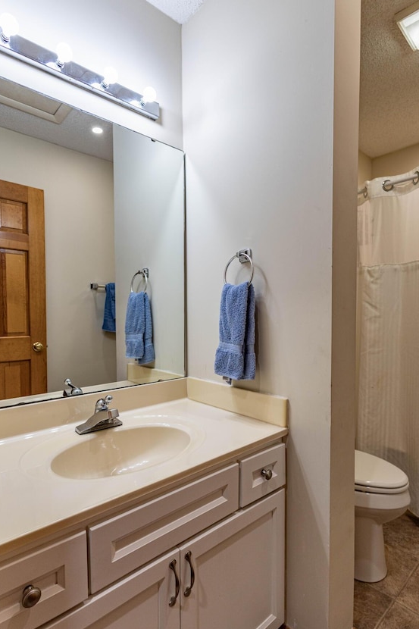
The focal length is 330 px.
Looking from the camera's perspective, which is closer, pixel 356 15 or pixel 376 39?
pixel 356 15

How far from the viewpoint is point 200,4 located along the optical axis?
5.01 ft

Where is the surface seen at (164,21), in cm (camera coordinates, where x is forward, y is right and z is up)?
(156, -21, 132)

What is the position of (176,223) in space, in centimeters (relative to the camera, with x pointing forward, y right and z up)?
(163, -16, 43)

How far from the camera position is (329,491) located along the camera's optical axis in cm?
106

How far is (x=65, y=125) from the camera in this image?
1.26m

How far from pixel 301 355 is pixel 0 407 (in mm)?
1016

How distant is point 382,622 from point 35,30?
2.54m

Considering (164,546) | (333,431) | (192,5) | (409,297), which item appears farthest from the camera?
(409,297)

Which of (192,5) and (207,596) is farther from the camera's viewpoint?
(192,5)

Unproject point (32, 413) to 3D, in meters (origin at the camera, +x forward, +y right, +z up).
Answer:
(1.13, -0.61, -0.34)

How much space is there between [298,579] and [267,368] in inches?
29.1

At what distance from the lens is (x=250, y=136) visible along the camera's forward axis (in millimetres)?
1312

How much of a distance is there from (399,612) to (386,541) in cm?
50

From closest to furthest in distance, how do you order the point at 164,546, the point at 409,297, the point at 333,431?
the point at 164,546 → the point at 333,431 → the point at 409,297

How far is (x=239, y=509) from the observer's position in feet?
3.27

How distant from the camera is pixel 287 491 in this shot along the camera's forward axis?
46.2 inches

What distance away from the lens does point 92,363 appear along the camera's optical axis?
1.33 meters

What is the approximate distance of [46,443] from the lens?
1034mm

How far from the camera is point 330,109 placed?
1067mm

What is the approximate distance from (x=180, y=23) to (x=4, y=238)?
52.5 inches

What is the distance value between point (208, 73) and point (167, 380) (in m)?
1.36

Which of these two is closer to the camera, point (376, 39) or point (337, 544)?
point (337, 544)
